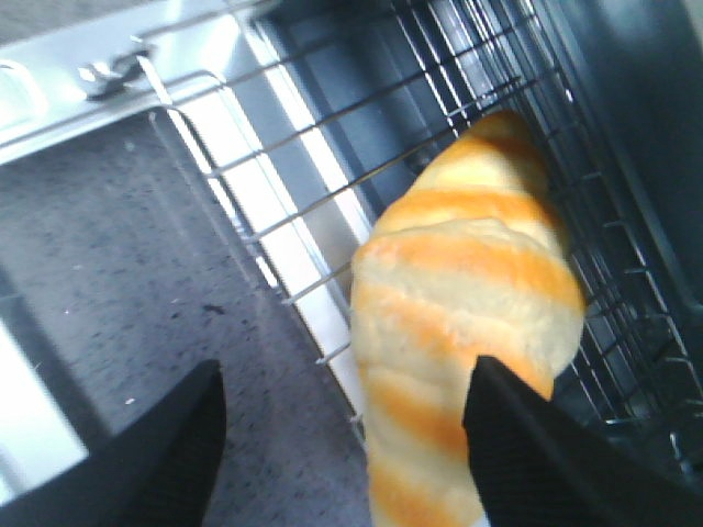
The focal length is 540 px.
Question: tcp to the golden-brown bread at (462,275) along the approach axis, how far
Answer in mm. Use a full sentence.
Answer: In the gripper's forward direction, the gap from the tips to the golden-brown bread at (462,275) measures 46 mm.

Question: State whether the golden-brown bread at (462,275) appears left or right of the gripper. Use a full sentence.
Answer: To center on the golden-brown bread at (462,275), the arm must translate right.

